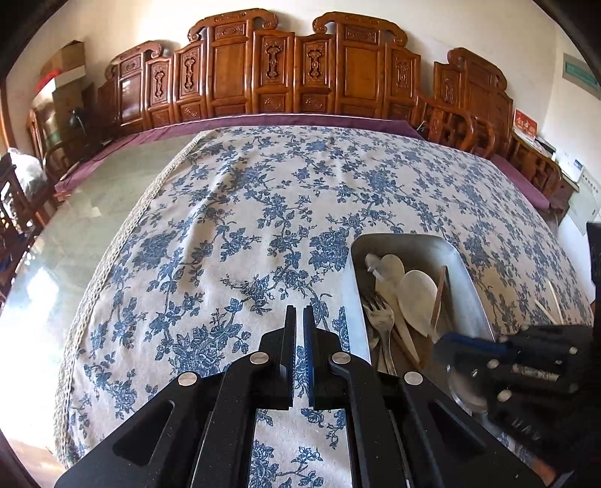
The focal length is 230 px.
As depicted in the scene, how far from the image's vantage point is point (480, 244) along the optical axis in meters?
0.285

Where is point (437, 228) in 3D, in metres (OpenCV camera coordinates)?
(0.206, -0.040, 0.303)

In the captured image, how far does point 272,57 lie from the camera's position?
874 millimetres

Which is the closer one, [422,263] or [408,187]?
[422,263]

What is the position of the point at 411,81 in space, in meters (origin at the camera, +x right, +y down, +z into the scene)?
(0.617, -0.964, 0.897)

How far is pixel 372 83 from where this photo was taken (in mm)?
936

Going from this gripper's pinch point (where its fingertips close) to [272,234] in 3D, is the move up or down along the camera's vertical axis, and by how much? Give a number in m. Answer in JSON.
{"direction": "up", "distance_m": 0.061}

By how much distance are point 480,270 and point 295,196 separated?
29.6 centimetres

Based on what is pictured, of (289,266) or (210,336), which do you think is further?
(289,266)

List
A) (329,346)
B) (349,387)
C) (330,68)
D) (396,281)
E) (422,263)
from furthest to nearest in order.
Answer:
1. (330,68)
2. (422,263)
3. (396,281)
4. (329,346)
5. (349,387)

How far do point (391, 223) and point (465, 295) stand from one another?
0.153m

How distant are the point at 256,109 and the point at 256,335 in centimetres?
122.7

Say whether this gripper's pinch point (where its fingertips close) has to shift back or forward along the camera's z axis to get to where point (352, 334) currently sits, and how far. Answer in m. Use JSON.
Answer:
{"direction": "forward", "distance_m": 0.049}

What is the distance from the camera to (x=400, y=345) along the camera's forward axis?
0.182 m

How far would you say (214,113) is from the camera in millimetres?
1055

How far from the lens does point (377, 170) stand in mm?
408

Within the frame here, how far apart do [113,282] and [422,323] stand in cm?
35.8

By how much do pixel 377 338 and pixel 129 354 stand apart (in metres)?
0.241

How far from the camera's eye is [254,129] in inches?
21.59

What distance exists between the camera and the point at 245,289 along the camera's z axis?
0.230 metres

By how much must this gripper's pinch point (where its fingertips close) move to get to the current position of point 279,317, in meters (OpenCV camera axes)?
(-0.019, 0.024, 0.082)

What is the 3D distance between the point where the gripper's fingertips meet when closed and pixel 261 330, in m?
0.087

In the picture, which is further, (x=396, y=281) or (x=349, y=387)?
(x=396, y=281)

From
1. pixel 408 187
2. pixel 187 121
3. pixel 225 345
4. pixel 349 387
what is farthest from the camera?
pixel 187 121

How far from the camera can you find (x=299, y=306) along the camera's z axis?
0.219 metres

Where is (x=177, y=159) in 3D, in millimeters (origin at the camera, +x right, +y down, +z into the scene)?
(-275, -214, 432)

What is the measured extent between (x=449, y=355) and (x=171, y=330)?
0.782 feet
